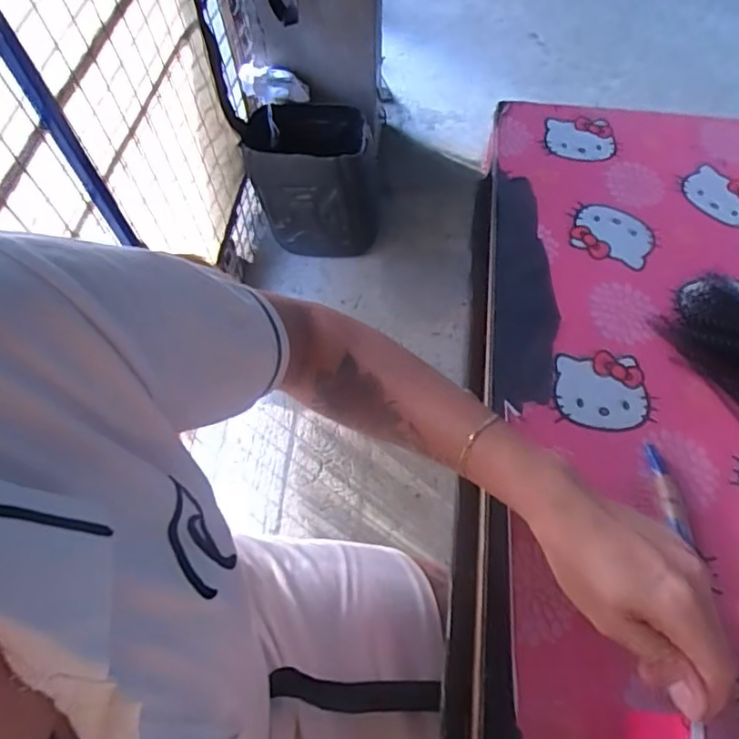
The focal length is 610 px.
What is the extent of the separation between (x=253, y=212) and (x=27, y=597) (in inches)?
62.46

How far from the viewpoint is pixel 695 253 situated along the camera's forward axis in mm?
588

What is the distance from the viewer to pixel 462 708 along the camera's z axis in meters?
0.455

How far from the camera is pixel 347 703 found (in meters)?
0.544

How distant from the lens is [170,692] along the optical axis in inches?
10.55

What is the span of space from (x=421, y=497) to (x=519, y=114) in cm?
91.5

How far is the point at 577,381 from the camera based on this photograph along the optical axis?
1.724 ft

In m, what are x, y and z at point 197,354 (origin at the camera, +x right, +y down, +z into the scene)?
(-0.092, -0.009, 0.332)

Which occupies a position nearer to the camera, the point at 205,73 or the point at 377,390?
the point at 377,390

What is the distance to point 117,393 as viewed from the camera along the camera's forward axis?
0.265 m

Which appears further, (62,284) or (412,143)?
(412,143)

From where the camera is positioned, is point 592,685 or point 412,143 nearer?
point 592,685

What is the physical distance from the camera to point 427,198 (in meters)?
1.773

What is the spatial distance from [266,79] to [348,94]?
0.204 meters

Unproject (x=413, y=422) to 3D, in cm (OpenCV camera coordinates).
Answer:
(3.0, 3.5, 41.9)

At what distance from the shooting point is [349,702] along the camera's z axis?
54.6cm

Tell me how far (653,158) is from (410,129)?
1.519 m

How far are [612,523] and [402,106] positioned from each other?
6.549 feet

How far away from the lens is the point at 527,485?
0.375 metres

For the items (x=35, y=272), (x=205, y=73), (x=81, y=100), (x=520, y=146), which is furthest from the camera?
(x=205, y=73)

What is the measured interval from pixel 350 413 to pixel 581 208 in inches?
13.87

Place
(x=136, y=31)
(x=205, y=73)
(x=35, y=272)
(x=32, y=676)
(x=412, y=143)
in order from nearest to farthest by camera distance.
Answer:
(x=32, y=676)
(x=35, y=272)
(x=136, y=31)
(x=205, y=73)
(x=412, y=143)

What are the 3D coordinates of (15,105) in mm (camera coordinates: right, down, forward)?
(-422, -317, 718)
